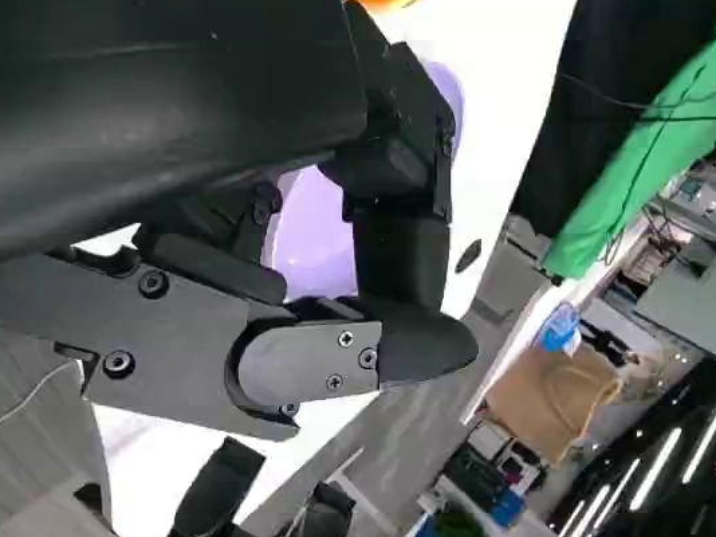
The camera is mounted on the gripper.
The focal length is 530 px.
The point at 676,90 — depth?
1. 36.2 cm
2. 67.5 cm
2. 67.5 cm

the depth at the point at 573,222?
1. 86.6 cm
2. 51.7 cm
1. 86.6 cm

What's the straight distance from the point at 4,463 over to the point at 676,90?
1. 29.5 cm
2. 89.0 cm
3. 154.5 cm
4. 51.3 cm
3. 154.5 cm

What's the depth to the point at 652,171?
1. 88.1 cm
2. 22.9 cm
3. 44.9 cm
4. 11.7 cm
1. 88.1 cm

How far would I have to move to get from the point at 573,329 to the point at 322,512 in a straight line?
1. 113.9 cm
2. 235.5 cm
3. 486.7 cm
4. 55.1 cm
1. 113.9 cm

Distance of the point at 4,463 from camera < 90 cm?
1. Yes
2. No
2. No

